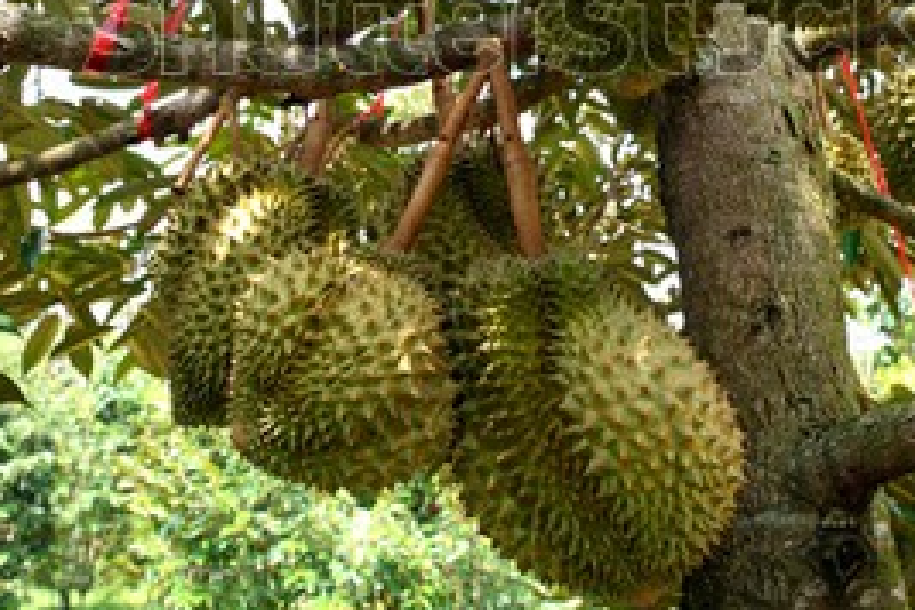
The distance between the lens and the tree trunk is 1.74 m.
The camera is separated from the durian fruit seen at [591, 433] by 1.64 m.
From the tree trunk seen at [783, 385] to the durian fruit seen at [591, 433] it is 0.18 m.
The durian cluster seen at [450, 375] lies at roughly 1.70 m from the camera.
Looking through the camera, pixel [272, 382] is about 1.68 m away.
The camera depth at pixel [717, 145] is 1.85 m.
Along the camera's viewing axis, pixel [515, 310] is 1.68 m out.
